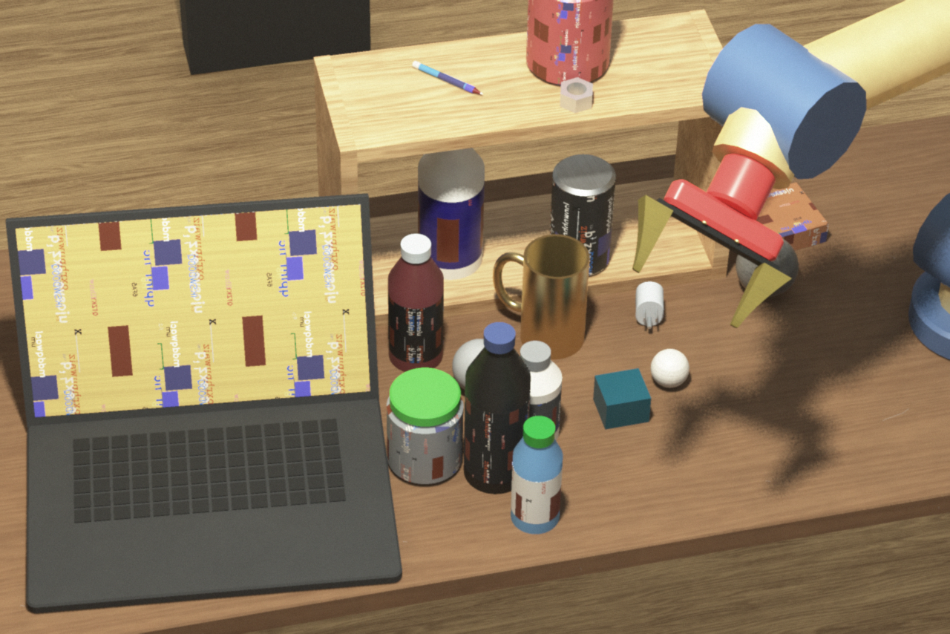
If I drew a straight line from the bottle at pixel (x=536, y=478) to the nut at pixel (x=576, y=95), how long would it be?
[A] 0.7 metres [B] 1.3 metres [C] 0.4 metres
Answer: C
